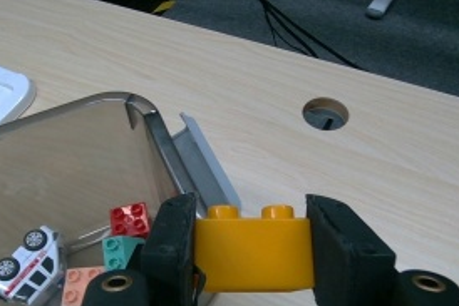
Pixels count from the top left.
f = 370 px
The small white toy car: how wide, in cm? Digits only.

3.8

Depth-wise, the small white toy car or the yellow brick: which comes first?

yellow brick

